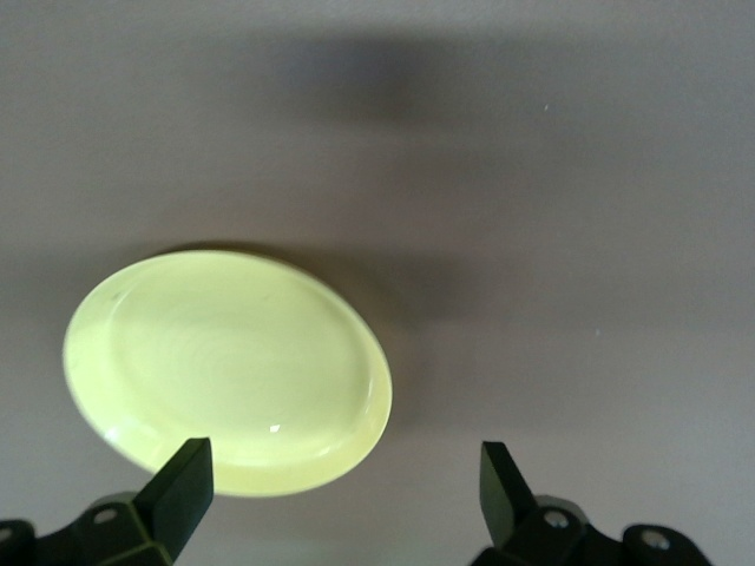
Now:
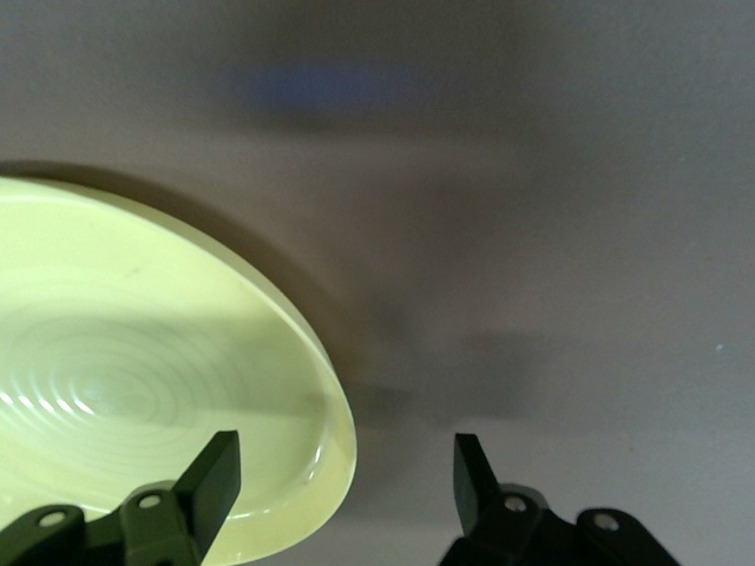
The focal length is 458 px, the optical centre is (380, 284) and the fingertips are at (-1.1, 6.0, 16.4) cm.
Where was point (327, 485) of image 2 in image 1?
[365, 436]
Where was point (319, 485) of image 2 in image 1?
[359, 436]
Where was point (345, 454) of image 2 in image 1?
[379, 416]
